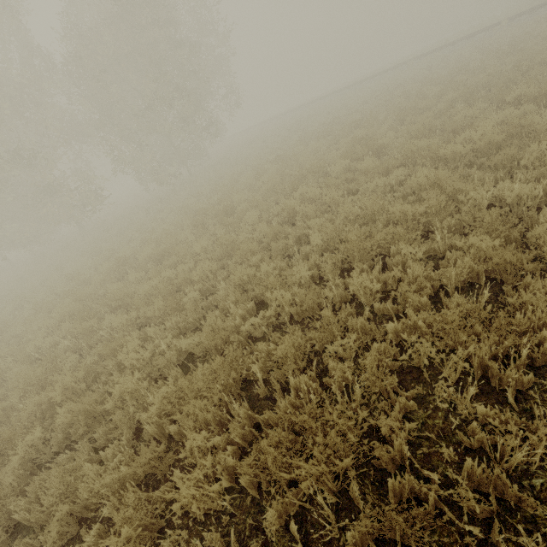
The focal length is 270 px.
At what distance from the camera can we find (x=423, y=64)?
22.8 metres

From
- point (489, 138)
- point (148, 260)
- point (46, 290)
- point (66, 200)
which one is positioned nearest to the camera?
point (489, 138)

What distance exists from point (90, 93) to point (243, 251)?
18025mm

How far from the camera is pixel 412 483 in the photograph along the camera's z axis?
90.4 inches

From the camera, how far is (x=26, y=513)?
11.2ft

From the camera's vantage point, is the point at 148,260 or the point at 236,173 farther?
the point at 236,173

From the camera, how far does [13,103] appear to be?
16.0m

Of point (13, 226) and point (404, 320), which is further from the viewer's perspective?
point (13, 226)

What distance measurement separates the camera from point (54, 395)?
4.86 meters

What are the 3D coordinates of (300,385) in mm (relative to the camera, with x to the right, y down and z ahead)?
(337, 1409, 3428)

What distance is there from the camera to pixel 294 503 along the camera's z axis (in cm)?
262

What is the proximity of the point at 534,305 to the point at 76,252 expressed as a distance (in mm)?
21481

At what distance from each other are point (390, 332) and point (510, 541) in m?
1.97

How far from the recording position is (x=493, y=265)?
11.6 feet

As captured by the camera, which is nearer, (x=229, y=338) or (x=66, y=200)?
(x=229, y=338)

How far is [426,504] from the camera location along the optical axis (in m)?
2.11

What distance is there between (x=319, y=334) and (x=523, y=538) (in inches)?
97.0

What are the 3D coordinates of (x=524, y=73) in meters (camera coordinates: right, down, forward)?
(8.26, -6.57, 9.01)

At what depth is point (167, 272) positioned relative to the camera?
7.54m

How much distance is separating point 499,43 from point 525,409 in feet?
81.4

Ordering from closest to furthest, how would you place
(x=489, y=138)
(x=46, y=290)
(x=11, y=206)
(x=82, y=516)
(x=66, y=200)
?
(x=82, y=516), (x=489, y=138), (x=46, y=290), (x=66, y=200), (x=11, y=206)

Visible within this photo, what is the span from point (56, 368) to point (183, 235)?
5610 millimetres

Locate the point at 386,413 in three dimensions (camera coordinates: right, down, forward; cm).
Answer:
(126, 155, 303)
